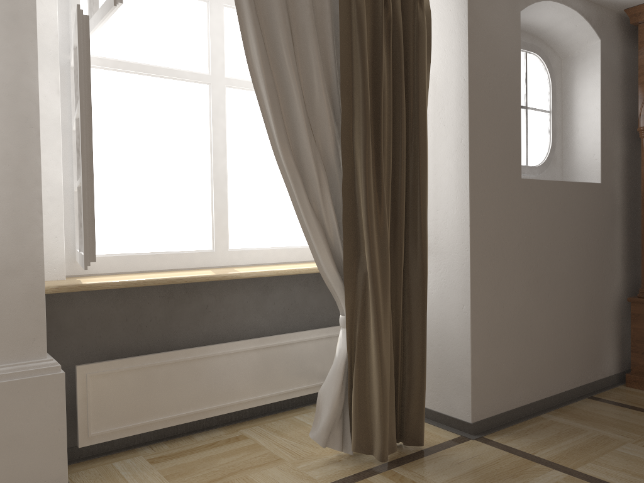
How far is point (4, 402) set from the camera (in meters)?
1.94

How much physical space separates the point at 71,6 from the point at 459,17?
5.84 ft

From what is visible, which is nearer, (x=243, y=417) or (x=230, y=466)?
(x=230, y=466)

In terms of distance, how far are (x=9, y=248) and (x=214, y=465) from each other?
3.96ft

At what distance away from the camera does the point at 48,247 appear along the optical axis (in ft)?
7.84

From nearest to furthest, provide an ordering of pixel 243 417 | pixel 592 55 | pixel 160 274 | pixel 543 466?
pixel 543 466, pixel 160 274, pixel 243 417, pixel 592 55

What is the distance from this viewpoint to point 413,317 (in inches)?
100

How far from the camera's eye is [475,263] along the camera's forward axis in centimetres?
267

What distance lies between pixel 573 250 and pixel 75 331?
265cm

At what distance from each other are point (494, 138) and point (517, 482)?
156 centimetres

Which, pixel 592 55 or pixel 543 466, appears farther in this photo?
pixel 592 55

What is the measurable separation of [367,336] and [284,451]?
67 centimetres

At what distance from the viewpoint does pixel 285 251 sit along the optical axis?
323 cm

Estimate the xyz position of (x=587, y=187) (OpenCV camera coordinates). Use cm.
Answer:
(155, -31, 326)

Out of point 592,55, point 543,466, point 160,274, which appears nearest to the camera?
point 543,466

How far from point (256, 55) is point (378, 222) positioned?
844mm

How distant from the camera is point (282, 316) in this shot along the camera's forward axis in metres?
3.10

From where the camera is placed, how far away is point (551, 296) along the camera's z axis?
305 cm

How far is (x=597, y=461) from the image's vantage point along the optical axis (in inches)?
93.2

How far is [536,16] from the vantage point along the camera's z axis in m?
3.15

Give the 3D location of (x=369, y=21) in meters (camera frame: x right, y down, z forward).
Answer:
(0.21, -0.95, 2.41)

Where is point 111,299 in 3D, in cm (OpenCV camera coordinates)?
(-96, 27, 255)

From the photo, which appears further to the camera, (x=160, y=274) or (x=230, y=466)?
(x=160, y=274)
